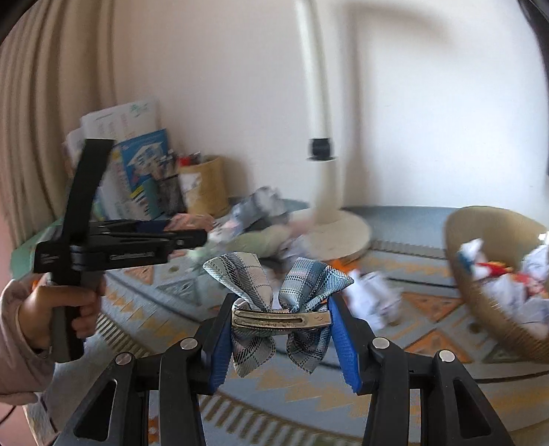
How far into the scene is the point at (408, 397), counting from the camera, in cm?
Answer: 4.3 cm.
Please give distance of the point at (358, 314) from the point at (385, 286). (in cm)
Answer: 3.6 cm.
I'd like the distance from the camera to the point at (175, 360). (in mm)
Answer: 61 mm.
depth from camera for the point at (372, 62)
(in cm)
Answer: 28.4 cm.
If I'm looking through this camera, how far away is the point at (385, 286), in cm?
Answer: 18.3 cm.
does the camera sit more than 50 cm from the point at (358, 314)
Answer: No.
